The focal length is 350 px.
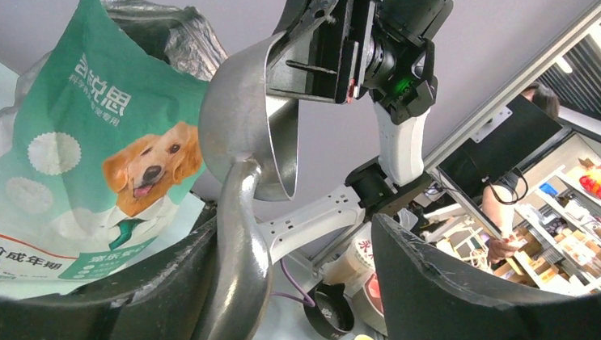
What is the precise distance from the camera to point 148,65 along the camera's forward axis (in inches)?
11.04

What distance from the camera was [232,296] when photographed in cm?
8.8

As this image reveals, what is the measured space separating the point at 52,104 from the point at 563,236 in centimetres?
449.8

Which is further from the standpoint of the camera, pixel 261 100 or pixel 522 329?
pixel 261 100

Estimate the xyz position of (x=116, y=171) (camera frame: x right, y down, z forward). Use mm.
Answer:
(-174, 2, 329)

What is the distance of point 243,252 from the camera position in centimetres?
9.8

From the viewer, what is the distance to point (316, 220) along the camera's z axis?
569 mm

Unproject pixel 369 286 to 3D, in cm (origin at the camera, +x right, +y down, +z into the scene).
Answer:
(17.9, 30.2, 89.4)

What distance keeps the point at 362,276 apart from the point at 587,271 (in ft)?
11.971

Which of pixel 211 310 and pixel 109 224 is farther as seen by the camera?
pixel 109 224

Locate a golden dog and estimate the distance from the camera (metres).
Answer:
[149,173], 0.364 metres

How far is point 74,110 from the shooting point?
0.306 metres

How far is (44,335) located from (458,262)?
8.8 cm

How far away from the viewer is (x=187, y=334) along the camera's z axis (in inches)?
3.54

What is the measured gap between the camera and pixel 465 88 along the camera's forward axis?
735 mm

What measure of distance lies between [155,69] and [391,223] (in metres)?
0.240

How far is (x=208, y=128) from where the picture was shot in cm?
15.9
